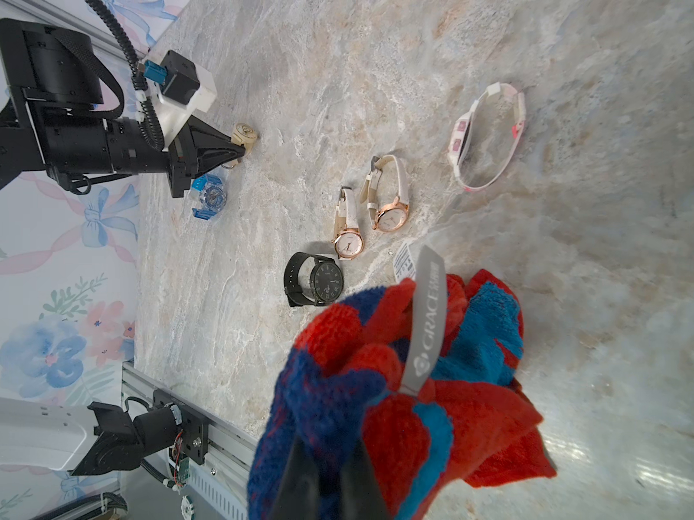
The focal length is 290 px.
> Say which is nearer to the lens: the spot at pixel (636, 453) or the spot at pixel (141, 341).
the spot at pixel (636, 453)
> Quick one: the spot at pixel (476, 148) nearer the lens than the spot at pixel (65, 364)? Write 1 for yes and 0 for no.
1
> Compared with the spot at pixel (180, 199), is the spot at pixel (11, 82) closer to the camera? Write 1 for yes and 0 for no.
1
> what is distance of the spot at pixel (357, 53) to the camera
0.315 m
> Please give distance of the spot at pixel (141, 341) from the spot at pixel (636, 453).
0.802 m
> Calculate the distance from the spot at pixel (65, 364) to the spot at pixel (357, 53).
0.823 m
